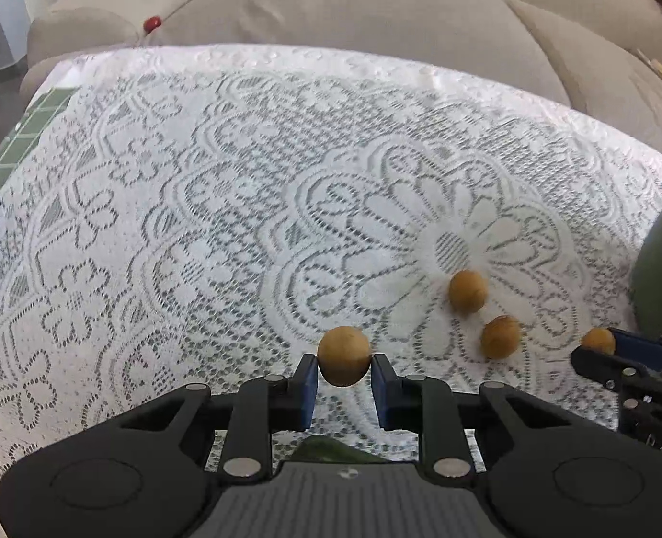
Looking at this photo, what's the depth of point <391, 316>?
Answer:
Roughly 21.8 cm from the viewpoint.
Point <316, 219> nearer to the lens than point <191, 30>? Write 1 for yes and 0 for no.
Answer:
1
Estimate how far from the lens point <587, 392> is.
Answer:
The depth is 19.6 cm.
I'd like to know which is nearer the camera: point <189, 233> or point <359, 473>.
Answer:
Point <359, 473> is in front.
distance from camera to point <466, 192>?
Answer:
About 27.6 cm.
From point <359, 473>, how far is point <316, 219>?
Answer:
Estimated: 20.4 cm.
